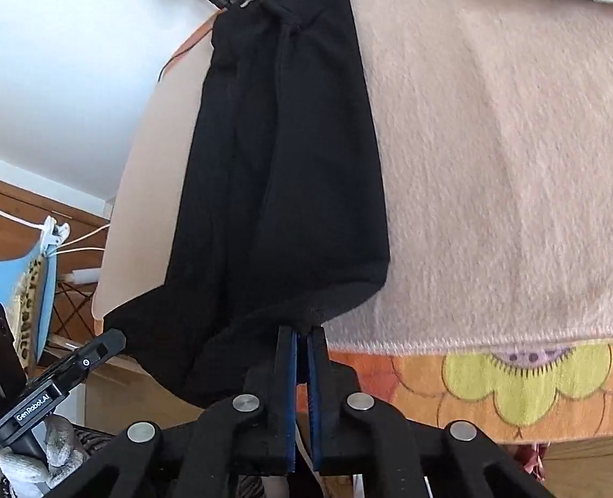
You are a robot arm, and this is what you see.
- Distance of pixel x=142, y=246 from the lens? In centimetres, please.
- 39.1 cm
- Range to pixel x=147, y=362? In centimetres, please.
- 21.5 cm
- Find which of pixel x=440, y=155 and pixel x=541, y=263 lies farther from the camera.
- pixel x=440, y=155
